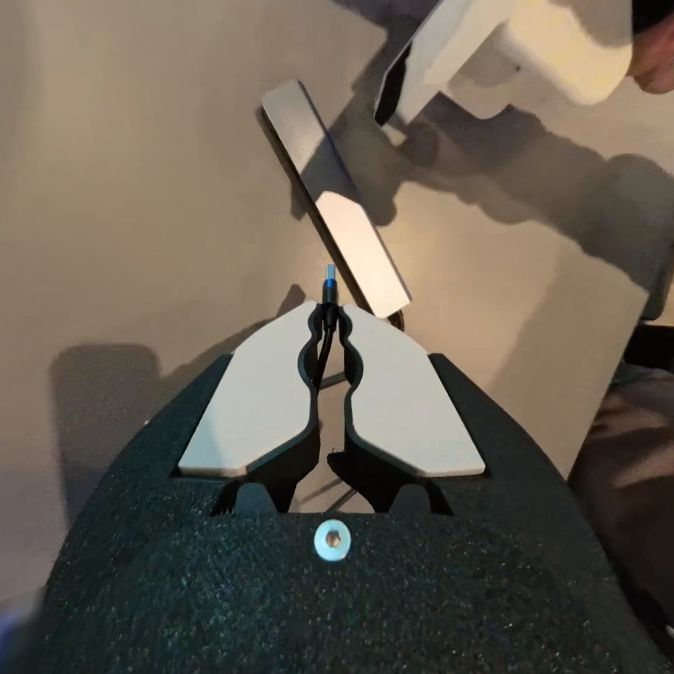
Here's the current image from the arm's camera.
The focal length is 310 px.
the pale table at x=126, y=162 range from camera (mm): 156
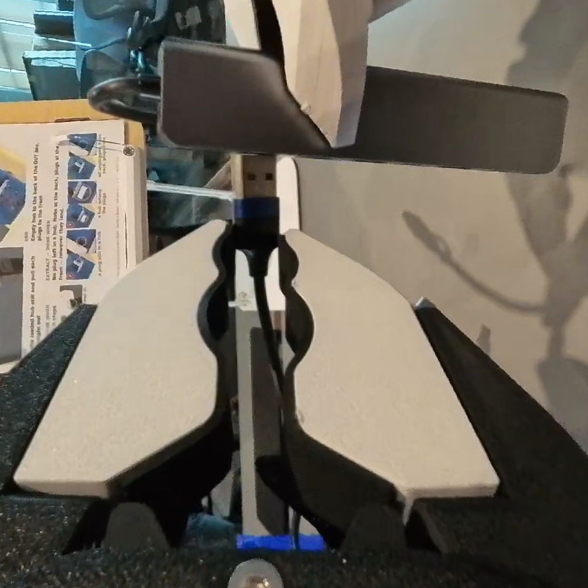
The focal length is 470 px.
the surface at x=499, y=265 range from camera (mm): 265
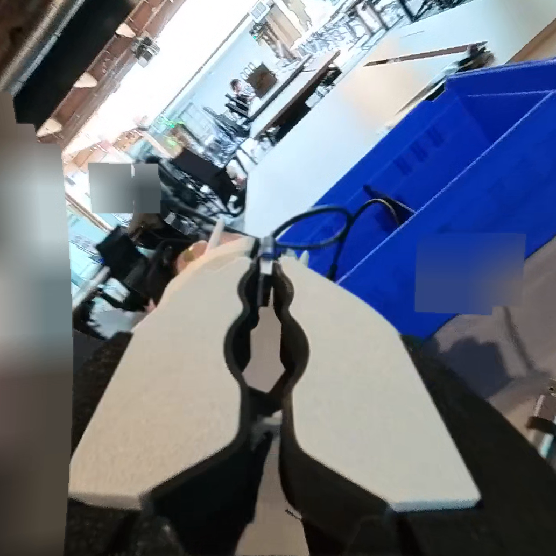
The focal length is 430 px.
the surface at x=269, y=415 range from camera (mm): 245
